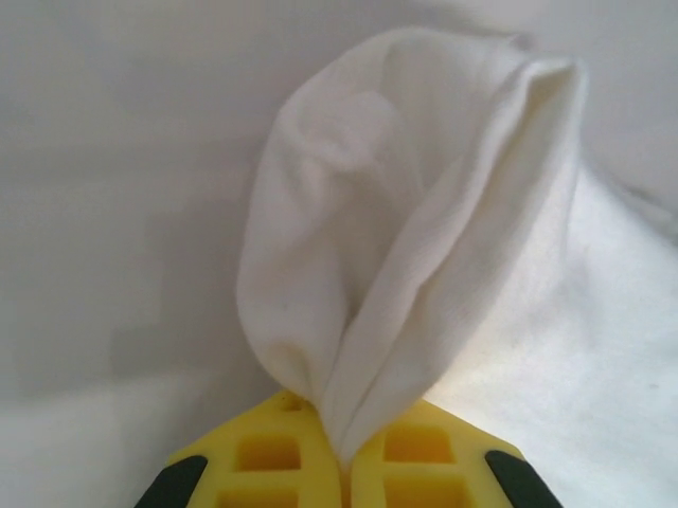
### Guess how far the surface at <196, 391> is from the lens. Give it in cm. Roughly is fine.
Around 11 centimeters.

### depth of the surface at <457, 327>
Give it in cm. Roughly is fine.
Somewhere near 8 centimeters.

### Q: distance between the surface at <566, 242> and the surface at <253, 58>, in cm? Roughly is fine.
The distance is about 10 centimeters.

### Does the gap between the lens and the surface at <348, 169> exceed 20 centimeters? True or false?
False

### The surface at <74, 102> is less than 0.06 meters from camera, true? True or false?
False

